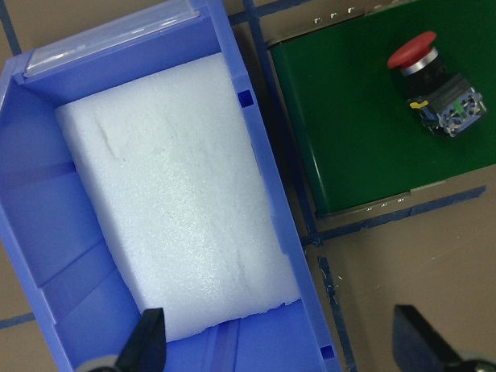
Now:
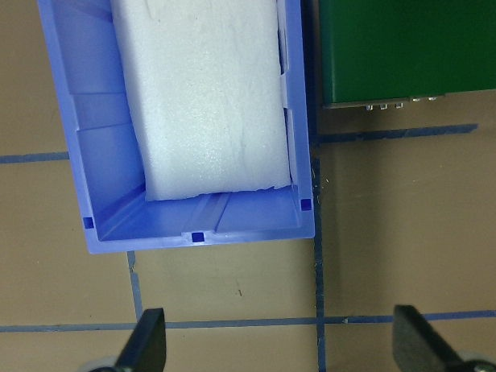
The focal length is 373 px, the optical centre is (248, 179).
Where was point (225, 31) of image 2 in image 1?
[196, 156]
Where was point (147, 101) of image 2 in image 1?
[129, 244]
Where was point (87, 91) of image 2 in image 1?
[59, 269]
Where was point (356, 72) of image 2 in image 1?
[346, 178]
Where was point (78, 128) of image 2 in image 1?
[55, 321]
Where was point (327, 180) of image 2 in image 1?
[340, 277]
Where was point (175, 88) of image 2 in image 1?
[156, 224]
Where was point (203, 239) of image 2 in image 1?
out of view
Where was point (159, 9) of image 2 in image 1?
[121, 148]
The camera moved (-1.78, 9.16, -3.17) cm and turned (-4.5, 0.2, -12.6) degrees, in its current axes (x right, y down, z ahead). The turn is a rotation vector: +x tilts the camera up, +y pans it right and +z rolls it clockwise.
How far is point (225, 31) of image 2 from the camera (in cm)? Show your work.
Match in image 1: (196, 156)
Lens distortion: small
Corrected for the turn = (196, 156) rotated by (4.5, -0.2, 12.6) degrees = (204, 116)
Shift in y = 116 − 31 = 85 px
Pixels from centre = 116 − 179 = -63 px
Depth = (focal length × move down − pixels from centre × move ahead) ÷ shift = (373 × 9.16 − (-63) × (-3.17)) ÷ 85 = (3416.68 − 199.71) ÷ 85 = 3216.97 ÷ 85 = 37.8 cm
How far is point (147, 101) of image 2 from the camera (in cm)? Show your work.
Match in image 1: (129, 244)
Lens distortion: small
Corrected for the turn = (129, 244) rotated by (4.5, -0.2, 12.6) degrees = (120, 187)
Shift in y = 187 − 101 = 86 px
Pixels from centre = 187 − 179 = 8 px
Depth = (focal length × move down − pixels from centre × move ahead) ÷ shift = (373 × 9.16 − 8 × (-3.17)) ÷ 86 = (3416.68 − (-25.36)) ÷ 86 = 3442.04 ÷ 86 = 40.0 cm
